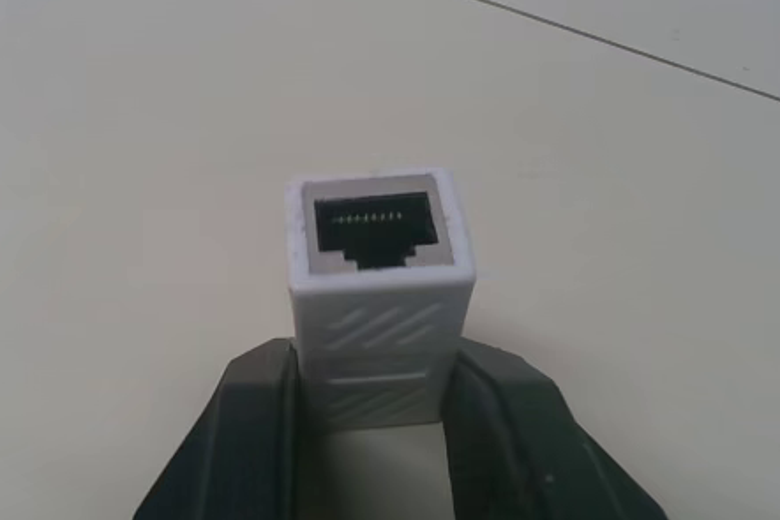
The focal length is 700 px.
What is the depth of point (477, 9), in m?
0.18
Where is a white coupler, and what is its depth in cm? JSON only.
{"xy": [378, 293], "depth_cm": 7.6}
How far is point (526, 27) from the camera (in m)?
0.17
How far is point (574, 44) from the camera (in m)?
0.17
